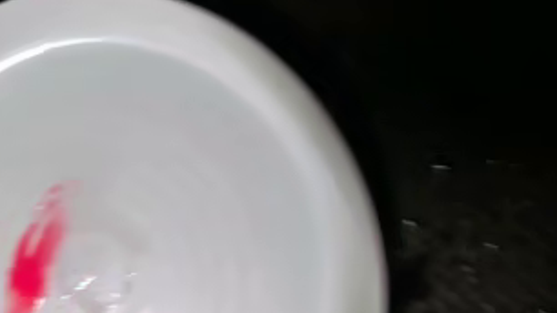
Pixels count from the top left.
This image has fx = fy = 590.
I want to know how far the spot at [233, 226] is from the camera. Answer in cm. From where the picture was taken, the spot at [233, 226] is about 19.1 cm away.
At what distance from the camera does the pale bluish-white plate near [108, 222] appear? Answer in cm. The distance between the lens and the pale bluish-white plate near [108, 222] is 19.5 cm.
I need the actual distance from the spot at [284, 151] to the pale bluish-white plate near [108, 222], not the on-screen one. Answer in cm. The distance from the spot at [284, 151] to the pale bluish-white plate near [108, 222] is 6.4 cm.
